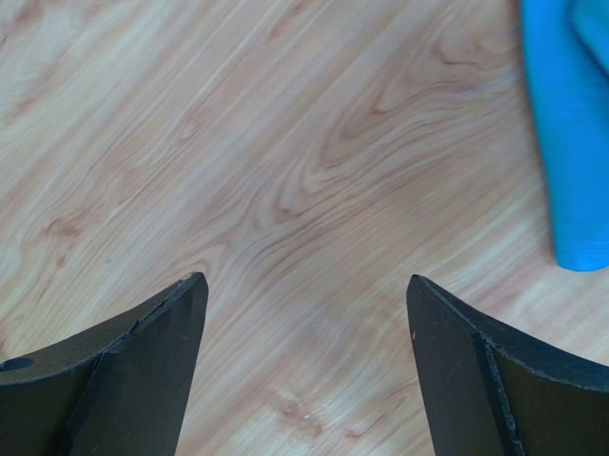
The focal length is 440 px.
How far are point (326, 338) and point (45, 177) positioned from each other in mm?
198

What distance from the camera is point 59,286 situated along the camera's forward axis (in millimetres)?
272

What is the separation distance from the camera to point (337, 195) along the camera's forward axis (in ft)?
0.75

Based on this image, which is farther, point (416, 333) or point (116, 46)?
point (116, 46)

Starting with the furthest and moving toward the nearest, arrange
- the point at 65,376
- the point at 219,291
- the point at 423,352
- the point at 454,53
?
1. the point at 219,291
2. the point at 454,53
3. the point at 423,352
4. the point at 65,376

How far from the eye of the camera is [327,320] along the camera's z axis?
0.773 feet

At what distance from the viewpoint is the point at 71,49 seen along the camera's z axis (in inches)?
10.16

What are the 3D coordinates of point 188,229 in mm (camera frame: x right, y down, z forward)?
(-66, 1, 250)

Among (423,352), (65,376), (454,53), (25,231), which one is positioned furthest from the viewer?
(25,231)

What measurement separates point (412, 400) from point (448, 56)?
0.18m

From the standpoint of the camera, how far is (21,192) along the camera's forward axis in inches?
10.73

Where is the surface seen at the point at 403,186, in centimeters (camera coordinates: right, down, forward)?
(5.1, -2.1, 22.2)

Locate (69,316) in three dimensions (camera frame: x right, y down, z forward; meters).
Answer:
(-0.147, 0.055, 0.271)

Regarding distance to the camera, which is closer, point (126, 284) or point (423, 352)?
point (423, 352)

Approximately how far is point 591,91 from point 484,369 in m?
0.16

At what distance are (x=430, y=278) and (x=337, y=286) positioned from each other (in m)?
0.05

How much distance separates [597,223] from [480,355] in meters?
0.14

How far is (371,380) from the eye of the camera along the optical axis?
233 mm

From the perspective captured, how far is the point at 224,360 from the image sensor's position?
251 mm

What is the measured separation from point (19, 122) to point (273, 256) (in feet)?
0.60

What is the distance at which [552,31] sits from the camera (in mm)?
192

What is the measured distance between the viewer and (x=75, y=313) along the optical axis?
27.0 centimetres
